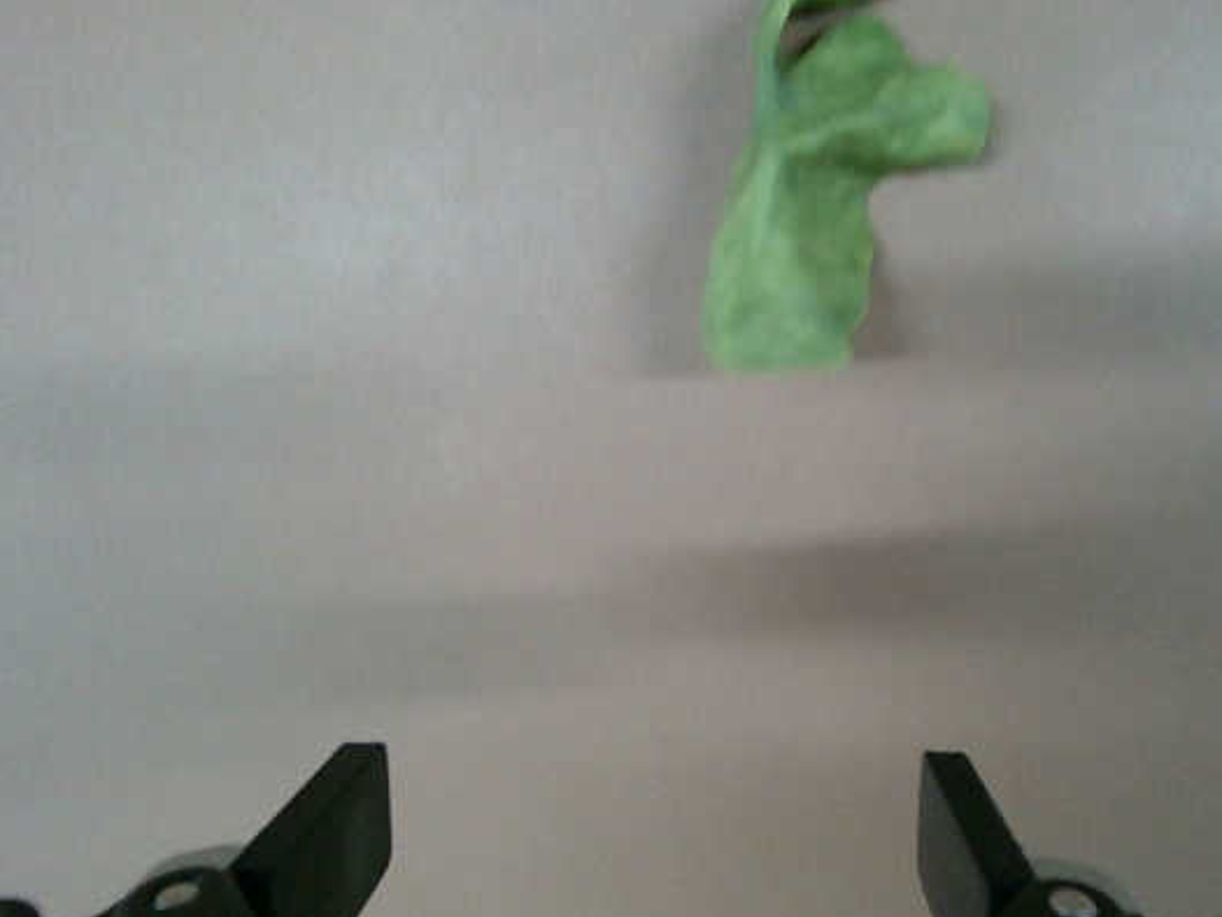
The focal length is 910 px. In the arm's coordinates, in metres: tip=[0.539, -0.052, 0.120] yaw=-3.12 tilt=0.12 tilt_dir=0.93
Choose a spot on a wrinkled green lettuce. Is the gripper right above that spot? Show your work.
Wrinkled green lettuce: pixel (848, 117)
Where the gripper would land: (709, 577)
Error right in the image ≈ 0.040 m
Error up in the image ≈ 0.132 m
Image right, in the arm's axes = (cos(yaw), sin(yaw)) = (cos(-3.12), sin(-3.12)) = (-1.000, -0.022)
Image up, in the arm's axes = (-sin(yaw), cos(yaw)) = (0.022, -1.000)
Move = error right · image right + error up · image up = 0.040 · (-1.000, -0.022) + 0.132 · (0.022, -1.000) = (-0.037, -0.133) m
Target = tip + move = (0.539, -0.052) + (-0.037, -0.133) = (0.502, -0.185) m
Length of the move = √((-0.037)² + (-0.133)²) = 0.138 m
Lined up (within 0.02 m)? 0.138 ≥ 0.02, so no
